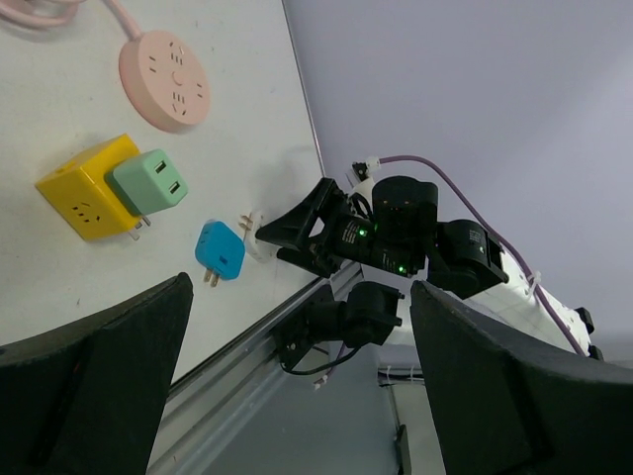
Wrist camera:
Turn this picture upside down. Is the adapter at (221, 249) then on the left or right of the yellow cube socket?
left
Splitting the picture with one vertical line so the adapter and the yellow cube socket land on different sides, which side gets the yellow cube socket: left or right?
left
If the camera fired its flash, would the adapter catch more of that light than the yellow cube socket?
no
